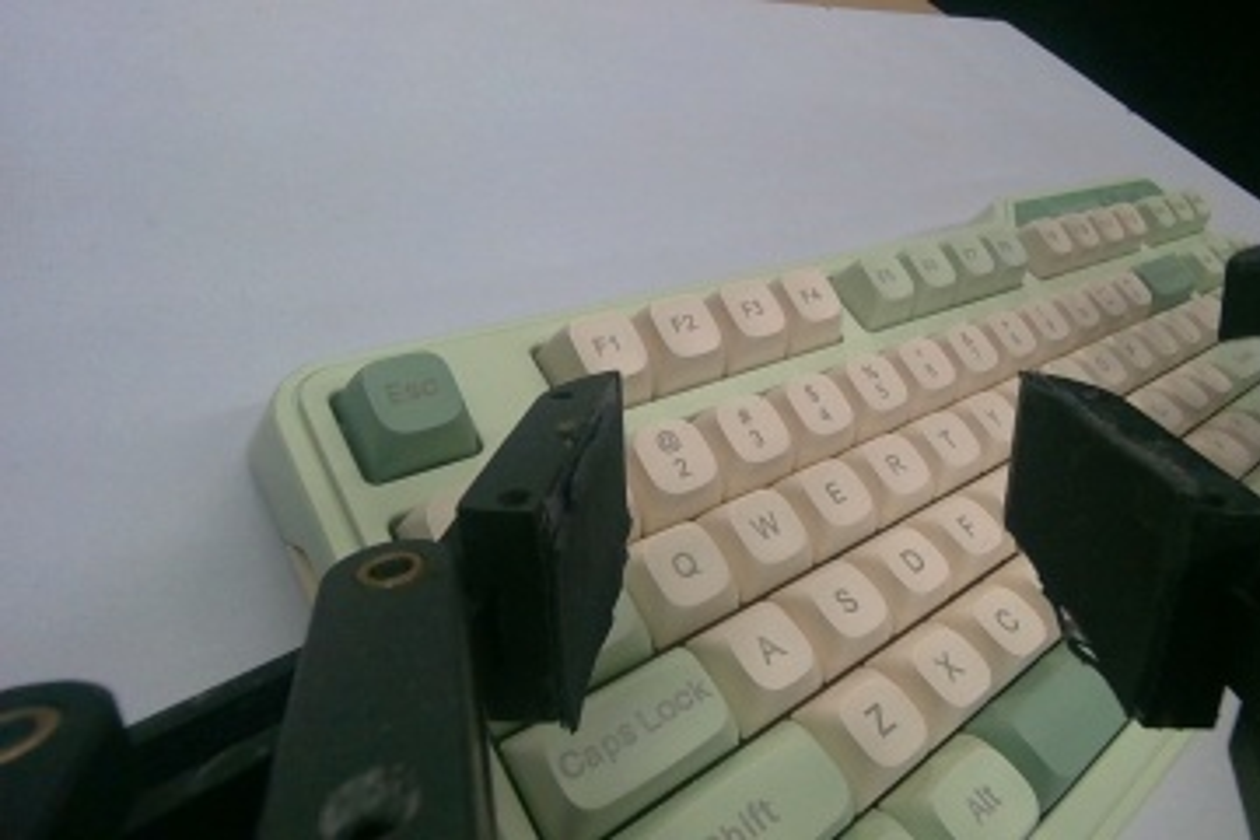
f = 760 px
(1) Is the green Esc key small enough across to fit a 0.75 centimetres opening? (Y/N)
Solution: N.
(2) depth from camera for the green Esc key
Answer in centimeters. No need to be exact.
Solution: Maybe 12 centimetres.
